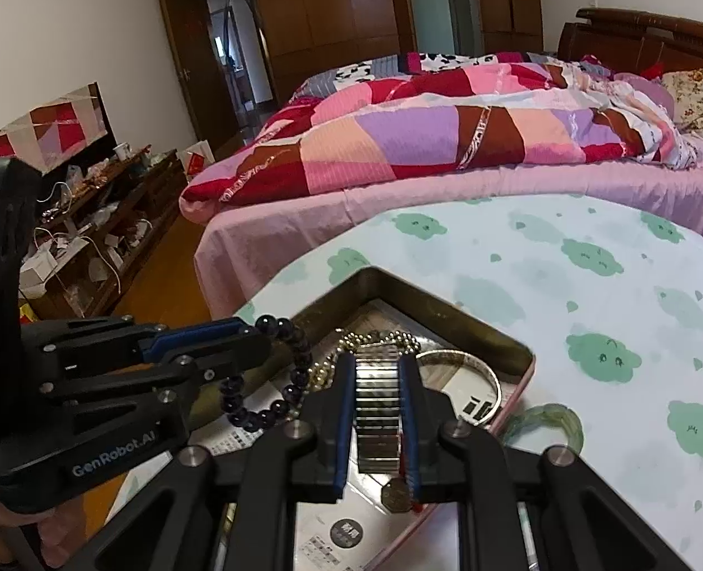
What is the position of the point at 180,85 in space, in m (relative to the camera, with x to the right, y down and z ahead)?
(-1.701, -1.927, 2.593)

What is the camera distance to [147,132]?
7.169ft

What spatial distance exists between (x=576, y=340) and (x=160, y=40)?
11.738 ft

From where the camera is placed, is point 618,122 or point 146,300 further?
point 146,300

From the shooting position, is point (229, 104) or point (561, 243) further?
point (229, 104)

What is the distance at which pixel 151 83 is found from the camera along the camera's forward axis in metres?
2.148

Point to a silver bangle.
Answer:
(472, 371)

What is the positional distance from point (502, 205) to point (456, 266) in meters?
0.125

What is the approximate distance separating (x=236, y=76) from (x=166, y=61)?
1398 millimetres

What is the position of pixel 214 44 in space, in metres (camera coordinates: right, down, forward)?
(-1.662, -2.802, 3.014)

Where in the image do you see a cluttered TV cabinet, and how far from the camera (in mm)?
(94, 232), 1306 mm

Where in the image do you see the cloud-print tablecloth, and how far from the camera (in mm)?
(633,321), 216 mm

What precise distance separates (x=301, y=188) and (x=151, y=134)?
2.314 m

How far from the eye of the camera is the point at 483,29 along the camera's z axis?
224.8 cm

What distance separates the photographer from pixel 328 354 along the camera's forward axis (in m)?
0.261

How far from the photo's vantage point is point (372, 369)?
113mm

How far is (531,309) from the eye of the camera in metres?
0.257

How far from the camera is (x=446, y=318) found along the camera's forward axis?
0.772 ft

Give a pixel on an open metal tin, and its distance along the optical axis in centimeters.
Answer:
(516, 349), 19.3 centimeters

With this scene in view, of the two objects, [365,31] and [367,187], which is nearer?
[367,187]

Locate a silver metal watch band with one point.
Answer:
[377,399]

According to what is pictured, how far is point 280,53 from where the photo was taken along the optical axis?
258.5 centimetres

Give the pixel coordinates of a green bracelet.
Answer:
[550,418]
